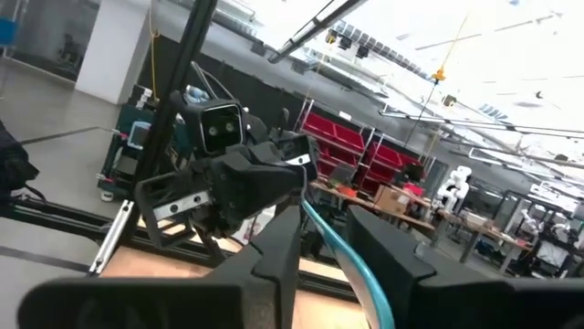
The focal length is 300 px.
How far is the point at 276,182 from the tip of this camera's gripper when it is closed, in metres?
0.125

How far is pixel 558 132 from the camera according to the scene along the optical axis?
4.502 m

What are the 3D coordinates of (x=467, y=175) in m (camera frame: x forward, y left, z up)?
(3.409, -2.004, -0.117)

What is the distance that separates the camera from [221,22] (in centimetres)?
471.0

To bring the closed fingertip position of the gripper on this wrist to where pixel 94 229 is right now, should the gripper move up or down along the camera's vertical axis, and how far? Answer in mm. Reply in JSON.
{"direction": "down", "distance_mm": 124}

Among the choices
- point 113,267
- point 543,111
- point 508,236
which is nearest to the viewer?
point 113,267

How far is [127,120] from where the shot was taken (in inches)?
89.32

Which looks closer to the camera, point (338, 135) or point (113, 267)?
point (113, 267)

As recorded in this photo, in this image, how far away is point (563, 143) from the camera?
466.9 cm

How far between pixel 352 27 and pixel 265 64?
1.485 meters

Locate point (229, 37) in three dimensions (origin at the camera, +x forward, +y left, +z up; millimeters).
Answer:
(4763, 1059, 2051)

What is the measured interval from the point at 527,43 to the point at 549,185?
9.481ft

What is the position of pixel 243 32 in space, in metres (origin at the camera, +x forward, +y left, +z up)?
(4.758, 0.837, 2.138)

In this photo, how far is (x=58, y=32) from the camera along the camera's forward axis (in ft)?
15.211

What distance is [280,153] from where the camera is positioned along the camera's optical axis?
32.4 centimetres

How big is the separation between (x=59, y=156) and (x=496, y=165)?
249.35 inches

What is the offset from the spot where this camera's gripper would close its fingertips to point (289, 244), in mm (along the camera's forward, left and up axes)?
(-34, 12, -2)

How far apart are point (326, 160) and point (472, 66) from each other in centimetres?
255.0

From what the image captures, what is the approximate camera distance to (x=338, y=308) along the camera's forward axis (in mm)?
769

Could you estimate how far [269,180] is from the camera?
23.4 centimetres

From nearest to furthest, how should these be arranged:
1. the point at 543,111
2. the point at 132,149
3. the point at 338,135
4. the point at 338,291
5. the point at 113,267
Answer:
the point at 113,267
the point at 338,291
the point at 132,149
the point at 338,135
the point at 543,111

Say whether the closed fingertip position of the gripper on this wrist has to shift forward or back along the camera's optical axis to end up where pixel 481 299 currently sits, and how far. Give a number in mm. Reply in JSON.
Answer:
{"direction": "back", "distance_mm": 69}

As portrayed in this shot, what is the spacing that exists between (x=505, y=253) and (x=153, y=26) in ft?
23.295

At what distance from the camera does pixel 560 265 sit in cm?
447.8

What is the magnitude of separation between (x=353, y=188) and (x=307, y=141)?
3.338 m

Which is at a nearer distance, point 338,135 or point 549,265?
point 338,135

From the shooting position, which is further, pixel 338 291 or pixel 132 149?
pixel 132 149
